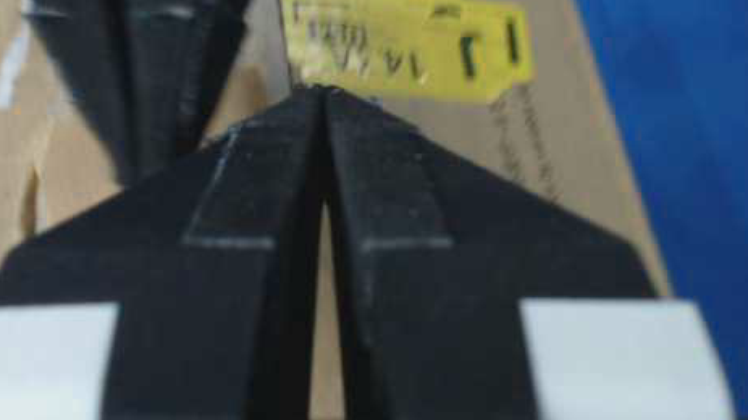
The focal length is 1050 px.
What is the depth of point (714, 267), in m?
0.340
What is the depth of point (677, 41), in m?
0.403
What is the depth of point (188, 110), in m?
0.153
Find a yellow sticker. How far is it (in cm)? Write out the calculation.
Location: (403, 46)
Edge pixels: (285, 32), (532, 48)
Apparent span = √((532 − 285)² + (48 − 32)²) = 248 px
True span ≈ 6.1 cm
Depth = focal length × true span ÷ apparent span = 1050 × 6.1 ÷ 248 = 25.8 cm
